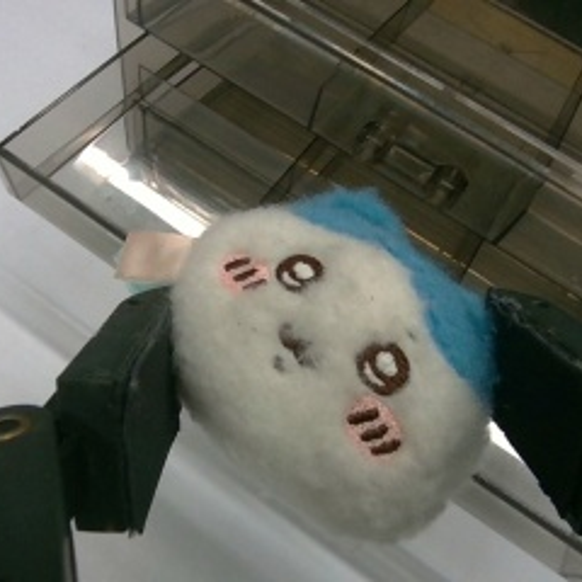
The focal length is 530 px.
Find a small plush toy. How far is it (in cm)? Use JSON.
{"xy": [333, 335], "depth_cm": 7.0}
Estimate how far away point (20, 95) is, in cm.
25.2
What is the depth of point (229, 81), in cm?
18.3
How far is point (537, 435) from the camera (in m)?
0.075
